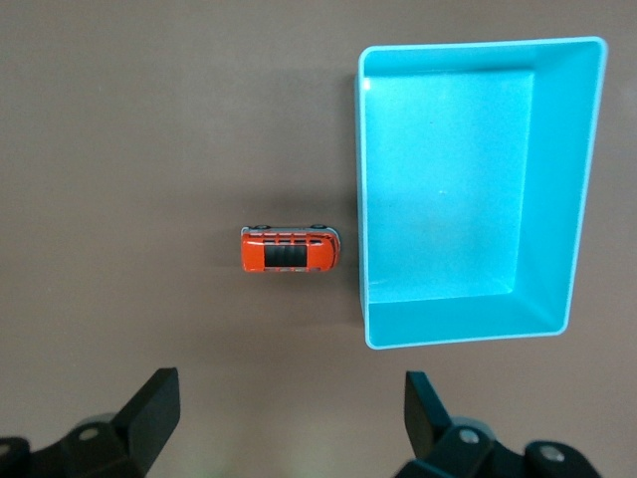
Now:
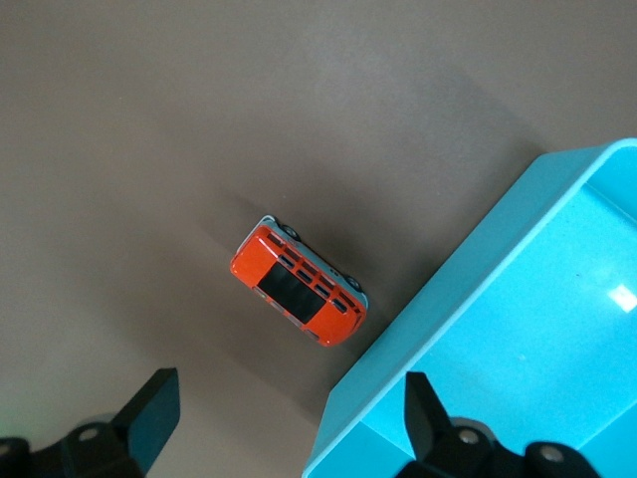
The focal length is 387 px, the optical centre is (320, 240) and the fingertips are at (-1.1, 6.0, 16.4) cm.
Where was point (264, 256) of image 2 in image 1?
[256, 248]
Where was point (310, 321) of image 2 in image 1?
[307, 262]
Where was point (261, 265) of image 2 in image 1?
[258, 254]
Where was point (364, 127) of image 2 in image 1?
[254, 140]
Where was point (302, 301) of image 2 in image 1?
[293, 255]
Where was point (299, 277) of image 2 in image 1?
[282, 244]
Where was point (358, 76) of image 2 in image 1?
[228, 116]
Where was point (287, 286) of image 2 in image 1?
[280, 253]
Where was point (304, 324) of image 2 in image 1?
[306, 266]
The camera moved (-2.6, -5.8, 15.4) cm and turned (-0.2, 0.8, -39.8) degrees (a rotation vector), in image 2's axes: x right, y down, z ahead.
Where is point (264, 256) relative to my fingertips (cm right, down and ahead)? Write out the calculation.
Match in image 1: (256, 248)
Lens distortion: small
With the camera's turn undone = (256, 248) rotated by (0.2, -0.8, 39.8) degrees = (261, 202)
Disparity in y = 202 − 256 = -54 px
Pixels from centre = 202 − 240 = -38 px
Depth = (focal length × move down − pixels from centre × move ahead) / disparity = (387 × (-5.8) − (-38) × 15.4) / (-54) = (-2244.6 − (-585.2)) / (-54) = -1659.4 / (-54) = 30.7 cm
Right of the camera = (x − centre x) × depth / focal length = (264 − 320) × 30.7 / 387 = -4.4 cm
Down from the camera = (y − centre y) × depth / focal length = (256 − 240) × 30.7 / 387 = 1.3 cm
Offset = (right, down, depth) − fingertips = (-4.4, 1.3, 30.7) − (-1.1, 6.0, 16.4) = (-3.3, -4.7, 14.3) cm
Between the fingers? no
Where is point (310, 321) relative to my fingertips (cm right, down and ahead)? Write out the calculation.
Match in image 1: (307, 262)
Lens distortion: small
With the camera's turn undone = (307, 262) rotated by (0.2, -0.8, 39.8) degrees = (291, 246)
Disparity in y = 246 − 321 = -75 px
Pixels from centre = 246 − 240 = 6 px
Depth = (focal length × move down − pixels from centre × move ahead) / disparity = (387 × (-5.8) − 6 × 15.4) / (-75) = (-2244.6 − 92.4) / (-75) = -2337 / (-75) = 31.2 cm
Right of the camera = (x − centre x) × depth / focal length = (310 − 320) × 31.2 / 387 = -0.8 cm
Down from the camera = (y − centre y) × depth / focal length = (321 − 240) × 31.2 / 387 = 6.5 cm
Offset = (right, down, depth) − fingertips = (-0.8, 6.5, 31.2) − (-1.1, 6.0, 16.4) = (0.3, 0.5, 14.8) cm
Between the fingers? no
